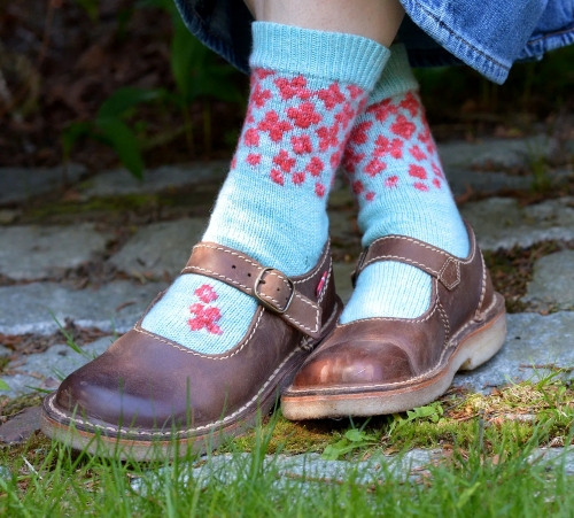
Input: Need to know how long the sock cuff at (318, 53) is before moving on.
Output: roughly 9.3 centimetres
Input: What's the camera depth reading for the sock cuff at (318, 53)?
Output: roughly 84.9 centimetres
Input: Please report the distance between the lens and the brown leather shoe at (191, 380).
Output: roughly 82.3 centimetres
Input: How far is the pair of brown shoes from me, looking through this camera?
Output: roughly 88.4 centimetres
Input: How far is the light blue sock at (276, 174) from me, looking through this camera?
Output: roughly 87.4 centimetres
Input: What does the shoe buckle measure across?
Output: roughly 2.7 centimetres
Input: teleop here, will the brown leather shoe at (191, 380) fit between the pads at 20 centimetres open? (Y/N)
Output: Y
